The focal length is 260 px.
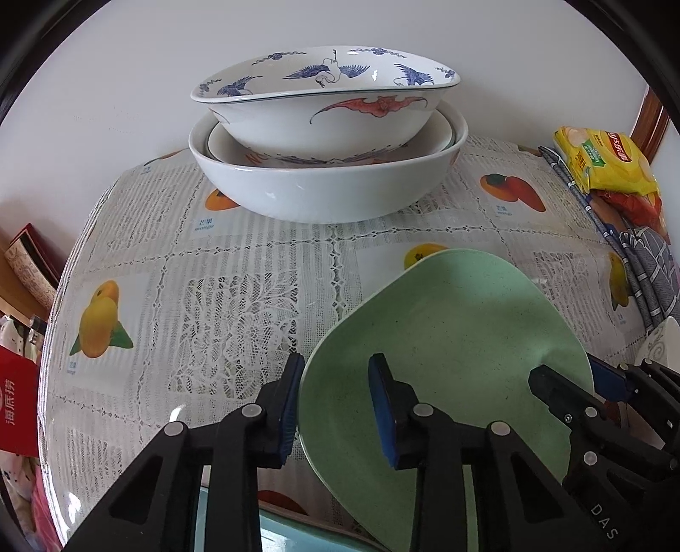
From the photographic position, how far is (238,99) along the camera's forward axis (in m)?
0.09

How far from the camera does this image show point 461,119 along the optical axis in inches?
5.40

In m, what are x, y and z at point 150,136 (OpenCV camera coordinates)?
(-0.231, -0.199, 0.218)

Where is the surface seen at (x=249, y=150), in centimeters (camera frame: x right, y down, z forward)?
(-5.5, -9.2, 14.0)

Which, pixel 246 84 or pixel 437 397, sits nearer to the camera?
pixel 437 397

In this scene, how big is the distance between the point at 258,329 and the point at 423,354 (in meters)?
0.09

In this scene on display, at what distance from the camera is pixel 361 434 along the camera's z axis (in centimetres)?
11.1

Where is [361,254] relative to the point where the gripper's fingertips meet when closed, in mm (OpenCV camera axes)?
(16, -60, 30)

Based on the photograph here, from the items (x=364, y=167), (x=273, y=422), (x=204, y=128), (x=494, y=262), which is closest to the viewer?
(x=273, y=422)

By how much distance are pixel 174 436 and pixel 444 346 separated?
0.13 m

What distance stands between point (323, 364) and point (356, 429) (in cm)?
3.7

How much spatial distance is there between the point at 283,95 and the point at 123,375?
18.5 cm

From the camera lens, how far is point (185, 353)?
0.13 m

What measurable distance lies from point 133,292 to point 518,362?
26.2 cm

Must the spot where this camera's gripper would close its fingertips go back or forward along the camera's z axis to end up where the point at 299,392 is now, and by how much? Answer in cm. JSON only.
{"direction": "back", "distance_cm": 3.5}

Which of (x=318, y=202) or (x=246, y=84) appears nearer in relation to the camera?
(x=318, y=202)

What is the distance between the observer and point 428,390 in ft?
0.39

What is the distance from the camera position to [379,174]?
10.7 centimetres

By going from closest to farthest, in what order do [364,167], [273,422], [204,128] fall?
[273,422], [364,167], [204,128]

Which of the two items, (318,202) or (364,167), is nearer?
(364,167)

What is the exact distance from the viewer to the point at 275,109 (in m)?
0.09

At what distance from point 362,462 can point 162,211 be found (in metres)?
0.25

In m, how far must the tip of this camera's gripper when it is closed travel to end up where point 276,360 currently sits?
0.03

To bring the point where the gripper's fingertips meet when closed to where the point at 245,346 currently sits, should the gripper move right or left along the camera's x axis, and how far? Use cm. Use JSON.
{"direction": "left", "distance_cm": 4.9}

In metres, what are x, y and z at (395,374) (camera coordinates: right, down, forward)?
(0.030, 0.040, 0.124)

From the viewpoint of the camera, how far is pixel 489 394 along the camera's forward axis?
0.381 ft

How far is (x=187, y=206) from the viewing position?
19.2cm
